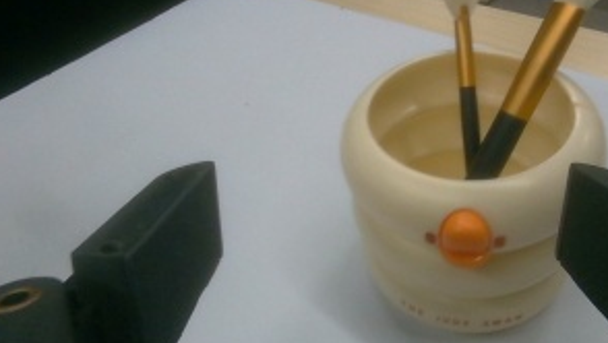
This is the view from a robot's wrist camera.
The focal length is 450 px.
- Could you work out the distance between the black-and-gold handle seen at (466, 63) and the thicker gold-ferruled brush seen at (551, 40)?
- Around 3.6 cm.
- Which is nearest the camera out of the thicker gold-ferruled brush seen at (551, 40) and the black-and-gold handle seen at (466, 63)?
- Looks like the thicker gold-ferruled brush.
- Of the spot at (118, 251) and the spot at (468, 3), which lies nearer to the camera?
- The spot at (118, 251) is closer.
